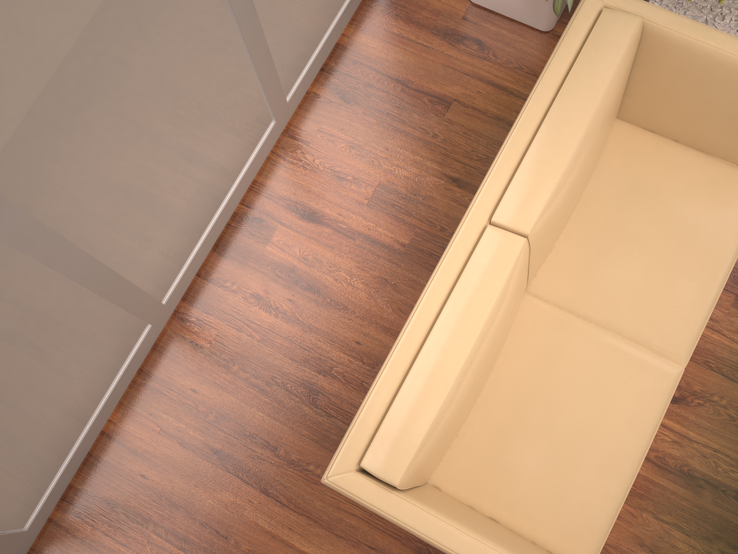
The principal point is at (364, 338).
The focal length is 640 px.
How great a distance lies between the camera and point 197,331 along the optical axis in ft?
8.89

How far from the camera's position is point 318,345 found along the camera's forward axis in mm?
2659

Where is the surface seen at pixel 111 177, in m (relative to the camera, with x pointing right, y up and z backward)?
(-0.77, 0.49, -1.94)

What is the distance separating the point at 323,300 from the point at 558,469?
3.85 ft

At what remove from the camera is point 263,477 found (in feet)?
8.41

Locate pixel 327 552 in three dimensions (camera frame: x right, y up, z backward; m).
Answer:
(-0.14, -0.83, -2.49)

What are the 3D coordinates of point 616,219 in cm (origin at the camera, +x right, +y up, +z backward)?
(89, 42, -224)

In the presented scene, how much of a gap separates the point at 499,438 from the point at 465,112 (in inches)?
59.5

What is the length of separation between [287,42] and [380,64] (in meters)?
0.54

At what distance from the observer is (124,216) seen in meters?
2.09

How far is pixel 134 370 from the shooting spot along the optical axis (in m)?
2.64

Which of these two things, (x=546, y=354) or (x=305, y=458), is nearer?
(x=546, y=354)

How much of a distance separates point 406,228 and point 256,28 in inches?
38.1

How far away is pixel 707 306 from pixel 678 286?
0.12m

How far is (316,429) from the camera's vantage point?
8.49 ft

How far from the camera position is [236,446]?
2.60 metres

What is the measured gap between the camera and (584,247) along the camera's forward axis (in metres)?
2.24

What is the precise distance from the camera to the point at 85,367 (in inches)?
90.8

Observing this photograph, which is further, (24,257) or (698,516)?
(698,516)

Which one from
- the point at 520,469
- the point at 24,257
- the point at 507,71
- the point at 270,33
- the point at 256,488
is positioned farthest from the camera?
the point at 507,71

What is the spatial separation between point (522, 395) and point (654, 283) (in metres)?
0.60

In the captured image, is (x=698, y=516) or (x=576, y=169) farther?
(x=698, y=516)

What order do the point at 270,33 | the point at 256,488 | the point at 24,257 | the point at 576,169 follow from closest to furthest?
the point at 24,257 → the point at 576,169 → the point at 270,33 → the point at 256,488
